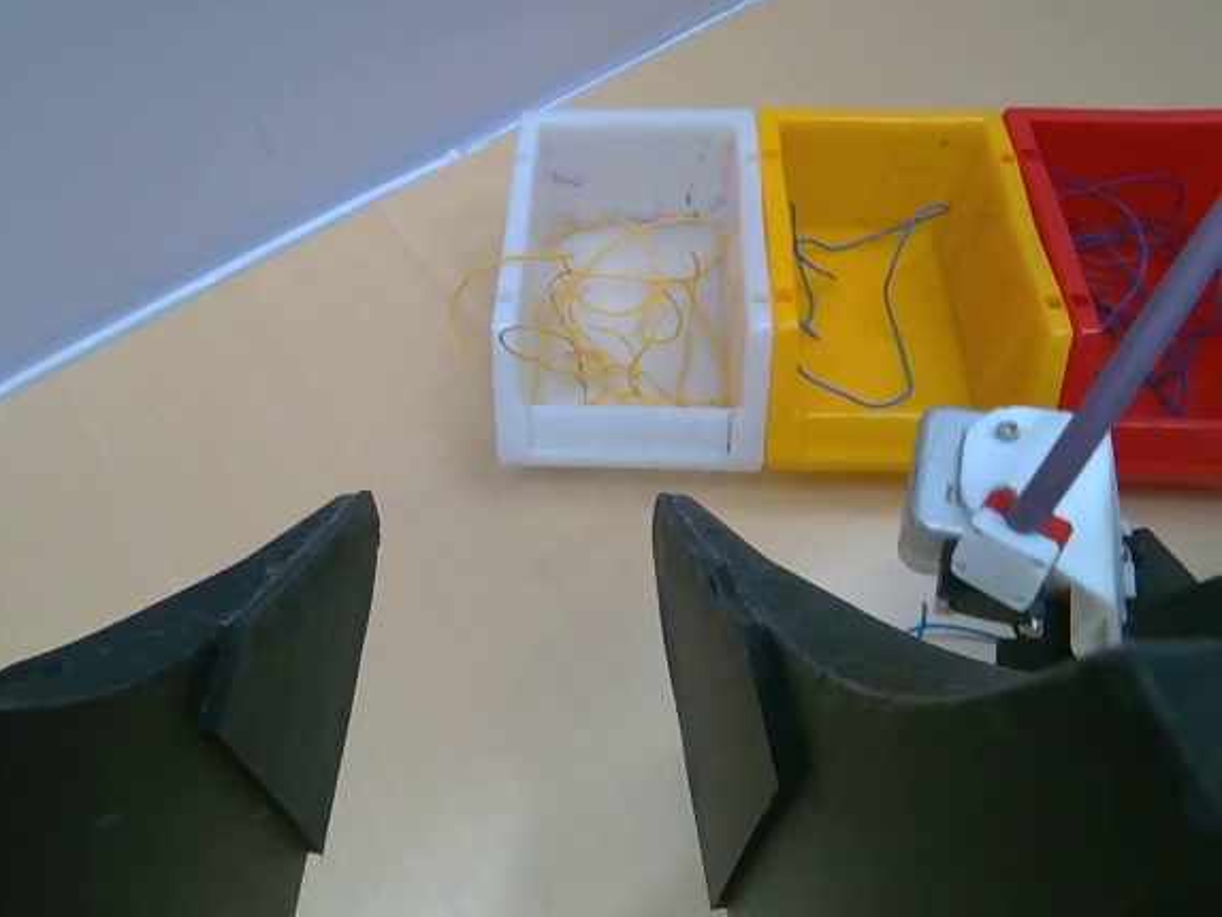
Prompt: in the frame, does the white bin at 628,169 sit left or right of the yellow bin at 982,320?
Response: left

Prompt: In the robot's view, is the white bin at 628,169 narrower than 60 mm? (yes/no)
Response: no

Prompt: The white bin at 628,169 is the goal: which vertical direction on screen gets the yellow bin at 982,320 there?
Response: up

